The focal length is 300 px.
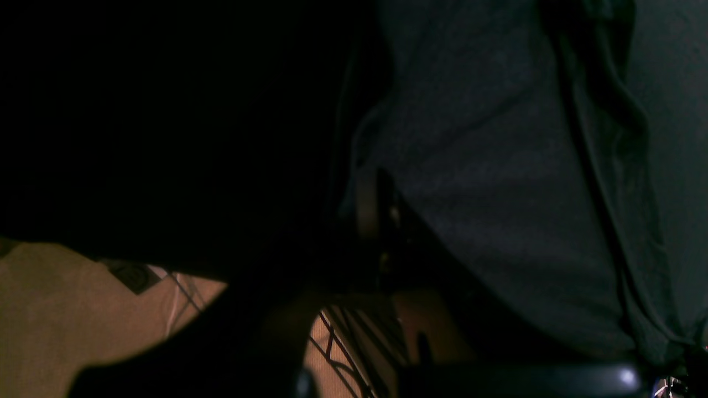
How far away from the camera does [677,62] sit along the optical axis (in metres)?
0.238

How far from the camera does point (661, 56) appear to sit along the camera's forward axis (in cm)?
23.1
